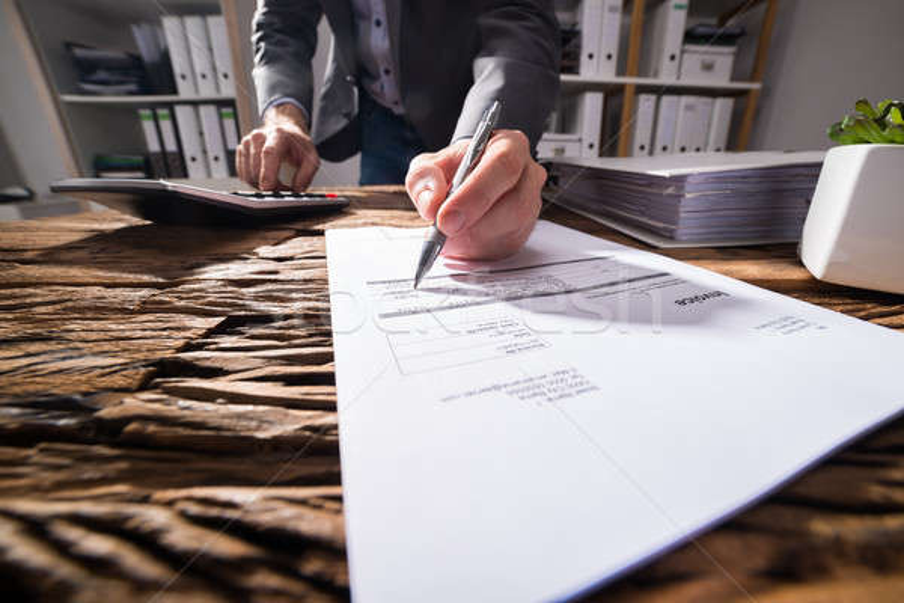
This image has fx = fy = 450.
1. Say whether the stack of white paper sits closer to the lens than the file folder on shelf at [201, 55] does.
Yes
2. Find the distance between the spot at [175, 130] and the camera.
165.7 centimetres
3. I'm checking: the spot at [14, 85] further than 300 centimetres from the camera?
No
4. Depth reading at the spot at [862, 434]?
28.7 centimetres
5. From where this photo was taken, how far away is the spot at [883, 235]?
39.5 centimetres
